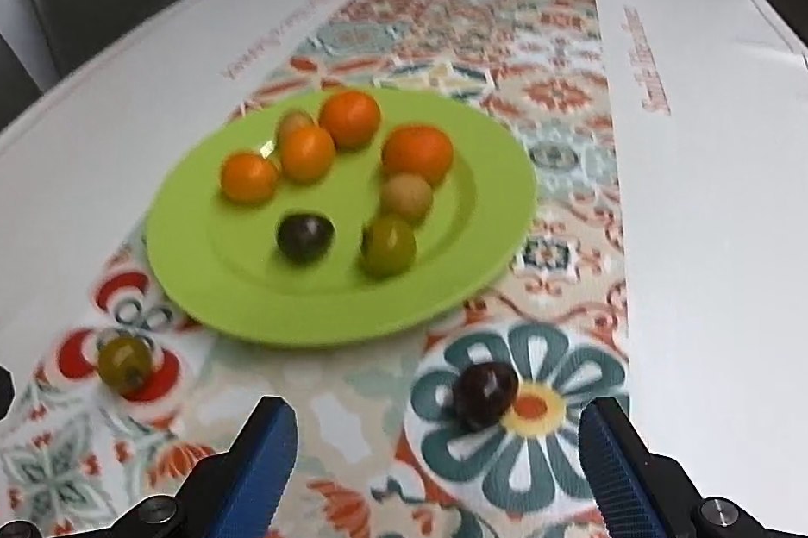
Measured from the camera, the green plate near (474, 262) is 24.9 cm away.
A grasp on the dark plum near (303, 236) requires a jaw opening of about 3.0 cm.
The nearer to the camera, of the green tomato-like fruit near (124, 360) and the dark plum near (303, 236), is the green tomato-like fruit.
